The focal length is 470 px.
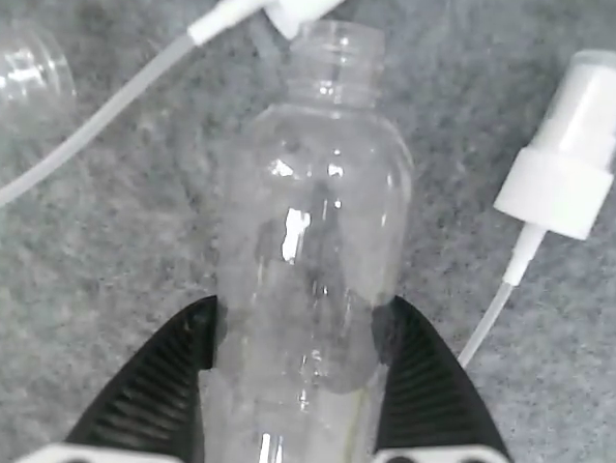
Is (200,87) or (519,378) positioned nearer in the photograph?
(200,87)

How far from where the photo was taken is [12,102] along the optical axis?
0.354 feet

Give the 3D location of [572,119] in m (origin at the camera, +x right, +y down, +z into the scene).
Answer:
(0.057, -0.024, 0.100)

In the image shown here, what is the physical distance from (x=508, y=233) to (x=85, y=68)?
0.112 metres

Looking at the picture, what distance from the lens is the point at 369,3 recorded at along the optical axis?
104 millimetres

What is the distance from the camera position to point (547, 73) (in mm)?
110

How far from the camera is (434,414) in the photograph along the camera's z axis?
0.091 m

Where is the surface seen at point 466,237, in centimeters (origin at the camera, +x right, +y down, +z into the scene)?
(4.2, 0.2, 12.4)

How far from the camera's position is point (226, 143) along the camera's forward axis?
11.3cm

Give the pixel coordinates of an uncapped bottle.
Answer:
[309,215]

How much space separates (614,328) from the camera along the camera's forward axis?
0.137 metres

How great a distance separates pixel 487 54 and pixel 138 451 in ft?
0.358

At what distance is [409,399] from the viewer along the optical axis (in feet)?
0.315

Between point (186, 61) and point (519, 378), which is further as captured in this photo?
point (519, 378)

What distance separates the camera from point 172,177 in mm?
115

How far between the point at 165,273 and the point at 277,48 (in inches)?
2.49

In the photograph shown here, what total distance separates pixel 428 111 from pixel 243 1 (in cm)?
4.8
